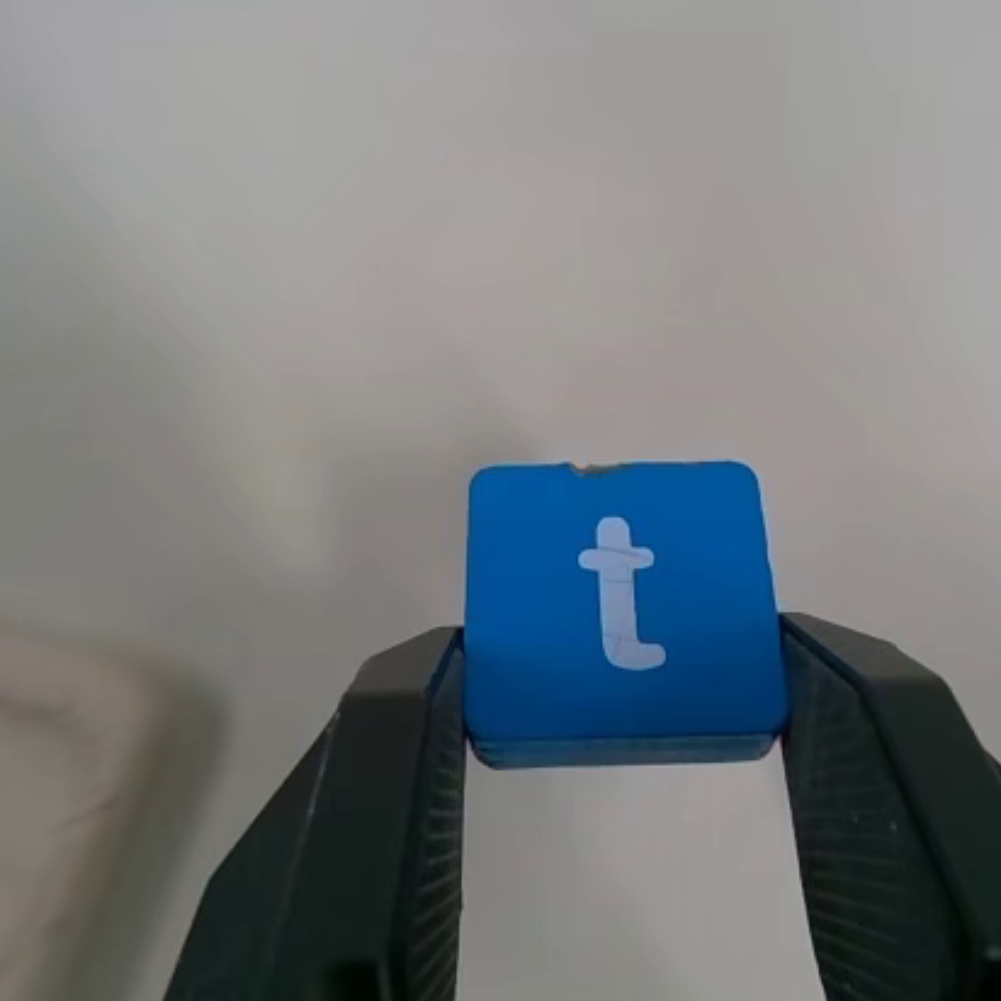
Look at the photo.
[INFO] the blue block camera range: 9.9 cm
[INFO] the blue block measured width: 3.1 cm
